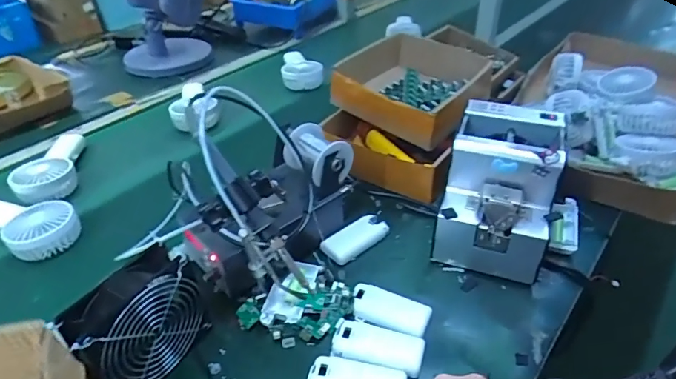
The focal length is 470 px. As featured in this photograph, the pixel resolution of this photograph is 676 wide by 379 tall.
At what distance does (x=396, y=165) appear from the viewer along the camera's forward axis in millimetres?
702

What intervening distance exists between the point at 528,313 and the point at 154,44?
3.175 feet

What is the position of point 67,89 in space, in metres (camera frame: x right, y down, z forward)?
(-0.511, -0.190, 0.885)

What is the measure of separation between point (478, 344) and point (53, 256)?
0.547 meters

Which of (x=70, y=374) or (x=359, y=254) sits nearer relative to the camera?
(x=70, y=374)

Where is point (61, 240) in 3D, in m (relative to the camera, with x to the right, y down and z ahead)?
(-0.367, 0.068, 0.623)

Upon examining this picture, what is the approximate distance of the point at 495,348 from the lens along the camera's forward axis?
0.499 metres

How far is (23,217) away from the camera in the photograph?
61.8cm

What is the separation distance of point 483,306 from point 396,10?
58.86 inches

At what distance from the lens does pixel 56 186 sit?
2.317 ft

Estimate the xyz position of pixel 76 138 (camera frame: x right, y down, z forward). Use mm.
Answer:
(-446, -87, 800)

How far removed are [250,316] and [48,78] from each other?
29.69 inches

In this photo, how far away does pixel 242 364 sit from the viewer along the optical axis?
1.618 ft

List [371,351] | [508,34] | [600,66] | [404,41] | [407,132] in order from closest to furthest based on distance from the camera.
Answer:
[371,351]
[407,132]
[404,41]
[600,66]
[508,34]

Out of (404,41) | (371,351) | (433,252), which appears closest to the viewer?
(371,351)

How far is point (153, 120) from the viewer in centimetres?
93.4

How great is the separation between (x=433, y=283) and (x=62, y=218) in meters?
0.500

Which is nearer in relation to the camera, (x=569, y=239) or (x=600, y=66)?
(x=569, y=239)

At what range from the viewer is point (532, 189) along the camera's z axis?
1.802ft

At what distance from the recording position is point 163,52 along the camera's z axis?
1082 mm

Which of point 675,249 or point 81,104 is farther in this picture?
point 81,104

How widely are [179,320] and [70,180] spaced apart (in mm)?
387

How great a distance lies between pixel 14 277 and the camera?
0.585m
